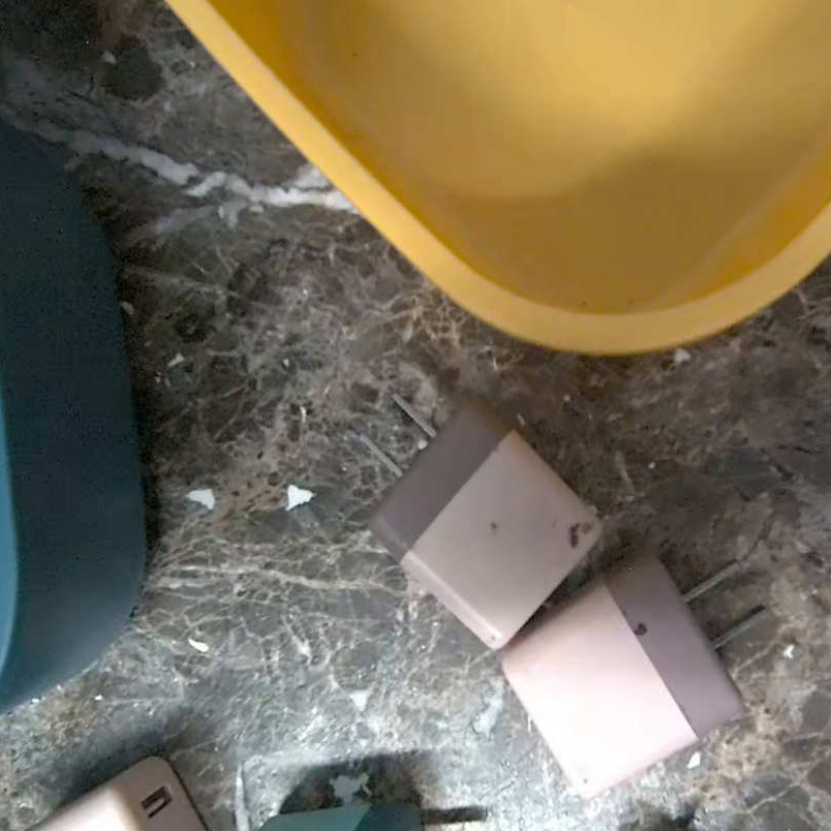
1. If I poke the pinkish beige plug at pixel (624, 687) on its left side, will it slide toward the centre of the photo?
no
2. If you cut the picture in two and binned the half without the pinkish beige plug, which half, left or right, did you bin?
left
